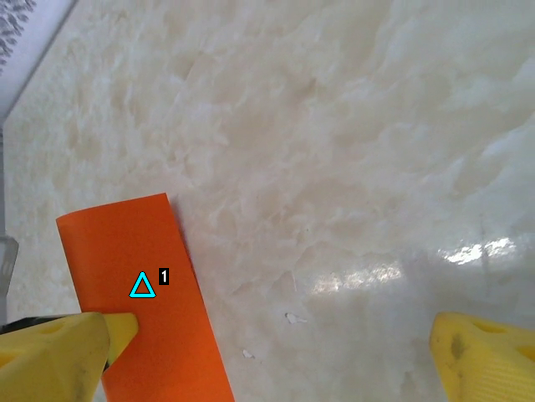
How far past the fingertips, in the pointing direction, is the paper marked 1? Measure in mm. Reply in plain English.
Looks like 138 mm.

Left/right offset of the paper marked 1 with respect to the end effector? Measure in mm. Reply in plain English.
It's 99 mm left.

